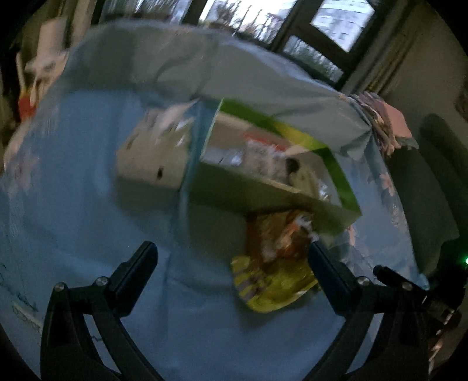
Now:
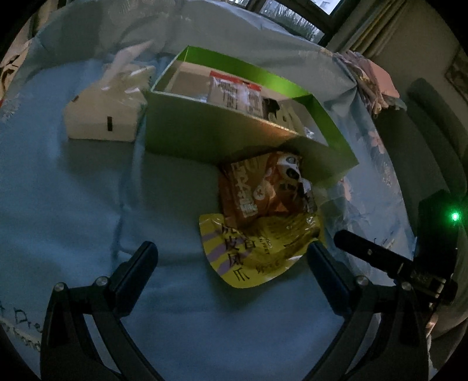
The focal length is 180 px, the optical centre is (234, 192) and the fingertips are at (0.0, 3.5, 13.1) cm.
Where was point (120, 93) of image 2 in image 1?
[168, 147]
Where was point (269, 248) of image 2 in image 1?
[282, 284]
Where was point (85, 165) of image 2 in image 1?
[137, 204]
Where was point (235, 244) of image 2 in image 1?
[257, 280]
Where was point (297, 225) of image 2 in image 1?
[305, 267]
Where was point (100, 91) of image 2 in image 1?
[151, 143]
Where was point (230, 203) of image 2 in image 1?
[255, 249]
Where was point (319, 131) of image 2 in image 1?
[332, 183]
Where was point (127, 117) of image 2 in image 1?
[175, 170]
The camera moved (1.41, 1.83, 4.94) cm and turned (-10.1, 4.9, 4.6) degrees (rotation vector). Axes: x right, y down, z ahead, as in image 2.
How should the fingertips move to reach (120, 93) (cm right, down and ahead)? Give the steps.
Match in image 1: (168, 147)
Lens distortion: too large to triangulate
Depth by eye ≈ 13.0 cm
Right of the camera ≈ -11.2 cm
Down from the camera ≈ -9.7 cm
Offset = (right, down, depth) − fingertips = (-11.2, -9.7, 13.0) − (0.0, 3.5, 13.1) = (-11.2, -13.2, -0.1) cm
If I closed now, would that point be between the fingertips? no
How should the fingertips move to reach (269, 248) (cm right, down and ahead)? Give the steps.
Match in image 1: (282, 284)
Lens distortion: too large to triangulate
Depth by eye ≈ 14.2 cm
Right of the camera ≈ 2.9 cm
Down from the camera ≈ 4.7 cm
Offset = (right, down, depth) − fingertips = (2.9, 4.7, 14.2) − (0.0, 3.5, 13.1) = (2.9, 1.2, 1.1) cm
If I closed now, would that point be between the fingertips? maybe
